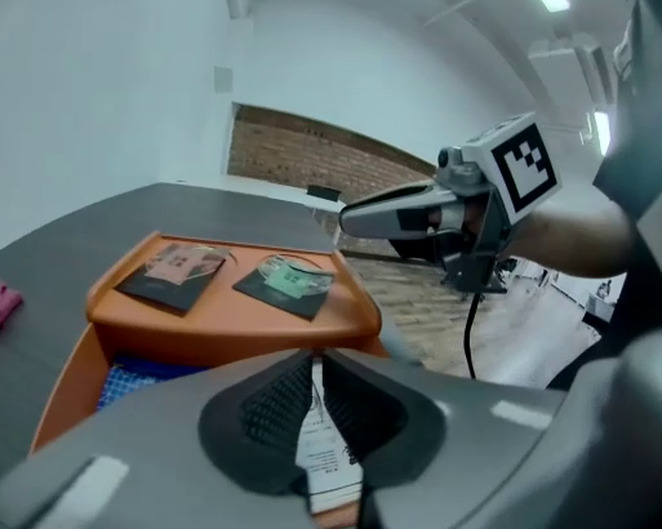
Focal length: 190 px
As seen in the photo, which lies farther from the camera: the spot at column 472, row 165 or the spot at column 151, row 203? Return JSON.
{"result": "spot at column 151, row 203"}
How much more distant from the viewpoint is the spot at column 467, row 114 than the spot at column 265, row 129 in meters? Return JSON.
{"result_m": 0.272}
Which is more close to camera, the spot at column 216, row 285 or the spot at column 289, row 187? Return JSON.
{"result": "spot at column 216, row 285"}
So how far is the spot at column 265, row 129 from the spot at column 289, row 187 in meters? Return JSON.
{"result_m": 0.614}
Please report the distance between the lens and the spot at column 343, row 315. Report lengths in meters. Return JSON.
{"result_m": 0.167}
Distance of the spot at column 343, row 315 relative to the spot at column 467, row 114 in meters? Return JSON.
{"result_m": 2.850}
